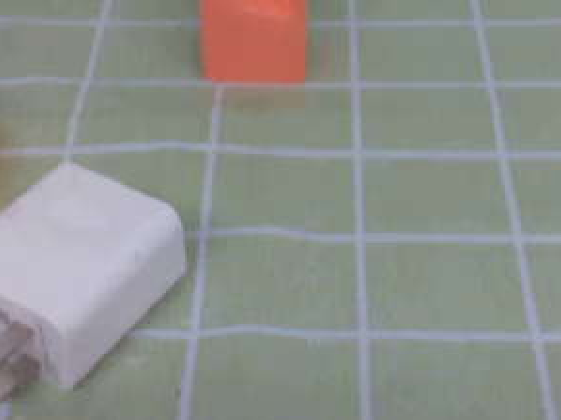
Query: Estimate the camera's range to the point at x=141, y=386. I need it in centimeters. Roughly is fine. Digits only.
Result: 32
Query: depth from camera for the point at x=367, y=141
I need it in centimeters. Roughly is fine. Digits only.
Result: 40
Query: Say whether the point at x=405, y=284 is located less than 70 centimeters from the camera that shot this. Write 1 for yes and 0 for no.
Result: 1
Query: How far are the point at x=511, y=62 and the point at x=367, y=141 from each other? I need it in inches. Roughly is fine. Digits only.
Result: 3
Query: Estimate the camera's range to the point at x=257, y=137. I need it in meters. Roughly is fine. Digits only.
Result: 0.41
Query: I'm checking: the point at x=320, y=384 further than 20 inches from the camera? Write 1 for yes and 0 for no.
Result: 0
